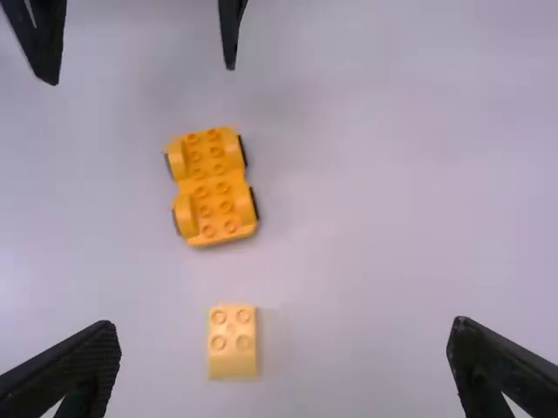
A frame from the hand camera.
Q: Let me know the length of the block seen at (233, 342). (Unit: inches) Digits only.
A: 1.8
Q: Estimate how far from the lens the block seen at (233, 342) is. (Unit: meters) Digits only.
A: 0.220
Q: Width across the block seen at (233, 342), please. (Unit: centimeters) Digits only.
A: 3.3
